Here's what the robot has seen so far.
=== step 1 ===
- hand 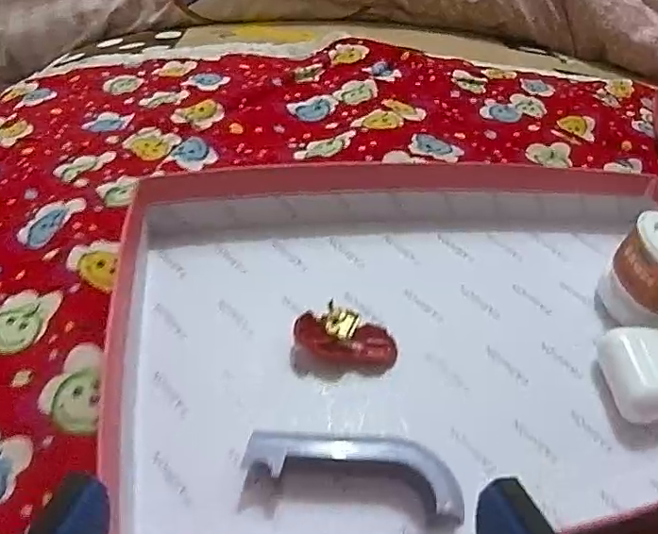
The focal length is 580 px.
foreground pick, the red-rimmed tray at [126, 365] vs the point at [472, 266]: red-rimmed tray at [126, 365]
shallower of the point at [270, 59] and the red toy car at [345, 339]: red toy car at [345, 339]
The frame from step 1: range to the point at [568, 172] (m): 0.29
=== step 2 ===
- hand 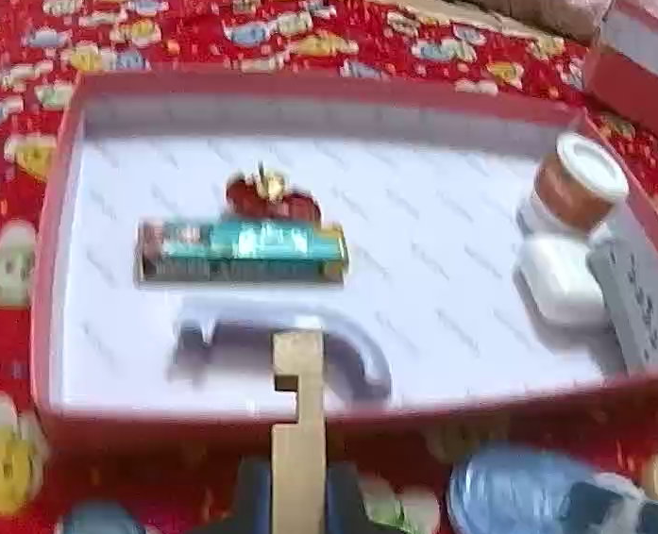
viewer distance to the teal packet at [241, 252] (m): 0.21
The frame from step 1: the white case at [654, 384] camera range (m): 0.20
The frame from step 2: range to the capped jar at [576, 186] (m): 0.24
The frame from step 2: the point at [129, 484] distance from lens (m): 0.16
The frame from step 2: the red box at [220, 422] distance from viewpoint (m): 0.15
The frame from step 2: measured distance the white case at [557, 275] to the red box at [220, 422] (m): 0.16
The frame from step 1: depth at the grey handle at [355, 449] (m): 0.18
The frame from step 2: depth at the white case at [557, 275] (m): 0.23
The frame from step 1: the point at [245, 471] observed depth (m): 0.19
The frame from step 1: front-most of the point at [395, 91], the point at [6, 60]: point at [395, 91]
